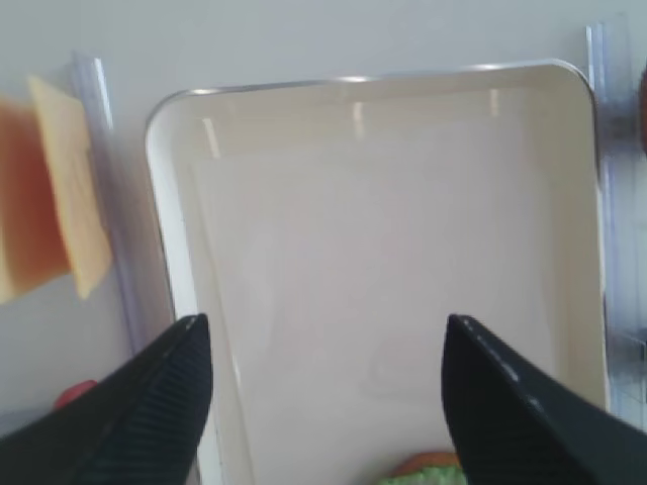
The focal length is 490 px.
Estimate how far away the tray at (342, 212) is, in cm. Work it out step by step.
Actual size ≈ 25.1 cm
Edge pixels: (173, 296), (600, 259)
Apparent size = √((600 - 173)² + (296 - 259)²) = 429 px
Distance from the camera = focal length · actual size / apparent size = 490 · 25.1 / 429 = 28.7 cm
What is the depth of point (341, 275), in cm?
30.0
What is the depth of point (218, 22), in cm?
27.3
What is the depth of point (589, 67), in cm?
29.6
